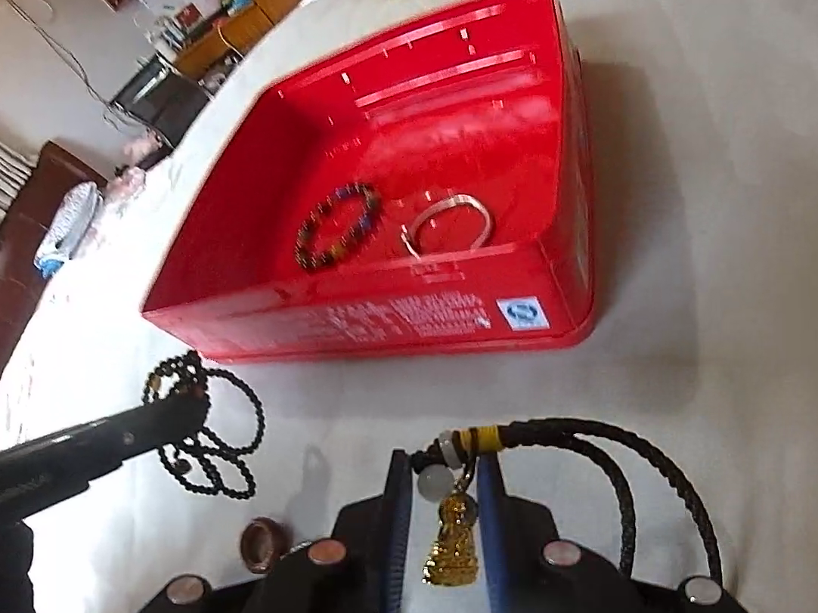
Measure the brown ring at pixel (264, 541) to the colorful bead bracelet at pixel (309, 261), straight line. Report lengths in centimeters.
About 17.0 cm, straight-line.
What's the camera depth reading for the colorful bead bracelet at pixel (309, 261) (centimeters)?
Somewhere near 28.2 cm.
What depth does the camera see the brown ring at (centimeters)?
Roughly 20.6 cm from the viewpoint.
